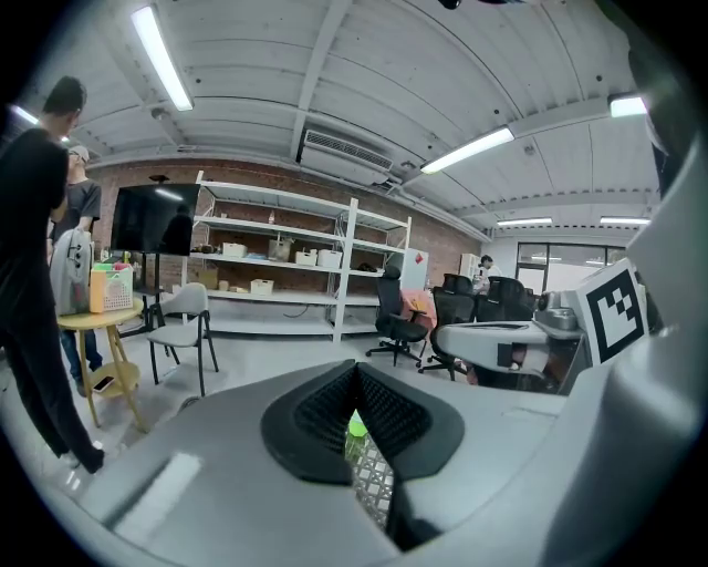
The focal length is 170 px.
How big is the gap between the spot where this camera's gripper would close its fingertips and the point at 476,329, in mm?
109

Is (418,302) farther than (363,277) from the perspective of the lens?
No

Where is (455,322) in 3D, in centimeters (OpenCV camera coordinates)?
(100.0, 41.7, 143.7)

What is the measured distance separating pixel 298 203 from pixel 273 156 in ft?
3.201

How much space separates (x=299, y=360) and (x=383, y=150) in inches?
121.10

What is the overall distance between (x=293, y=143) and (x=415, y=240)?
291.8cm

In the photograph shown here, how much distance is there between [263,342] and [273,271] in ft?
3.479

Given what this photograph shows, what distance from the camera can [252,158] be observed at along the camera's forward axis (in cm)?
200.8

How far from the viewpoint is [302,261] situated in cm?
196.0

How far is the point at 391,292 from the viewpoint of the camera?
82.32 inches

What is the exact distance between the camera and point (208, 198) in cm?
190.7

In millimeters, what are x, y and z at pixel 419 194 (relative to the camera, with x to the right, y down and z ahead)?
(1531, -1920, 3364)

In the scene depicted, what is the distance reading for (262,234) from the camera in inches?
89.32

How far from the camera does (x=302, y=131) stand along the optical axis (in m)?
1.766

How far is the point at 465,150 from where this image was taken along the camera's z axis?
4.407 ft

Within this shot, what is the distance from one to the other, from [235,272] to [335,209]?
1742 mm

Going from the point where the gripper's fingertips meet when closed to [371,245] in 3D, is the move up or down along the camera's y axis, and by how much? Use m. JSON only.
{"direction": "up", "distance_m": 0.543}

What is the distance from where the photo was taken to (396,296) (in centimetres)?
215.0

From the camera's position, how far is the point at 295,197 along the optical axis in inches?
73.25

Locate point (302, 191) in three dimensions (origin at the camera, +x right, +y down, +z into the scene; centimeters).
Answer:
(-79.2, -143.7, 246.4)

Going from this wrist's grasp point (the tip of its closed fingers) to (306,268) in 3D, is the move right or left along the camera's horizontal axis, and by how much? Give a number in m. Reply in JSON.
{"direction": "left", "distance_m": 0.554}

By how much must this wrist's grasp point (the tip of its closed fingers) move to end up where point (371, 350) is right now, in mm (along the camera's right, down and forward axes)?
(240, 845, 1906)

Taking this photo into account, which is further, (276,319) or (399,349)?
(276,319)

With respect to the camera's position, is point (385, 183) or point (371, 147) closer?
point (371, 147)

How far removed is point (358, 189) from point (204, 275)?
2.749 metres
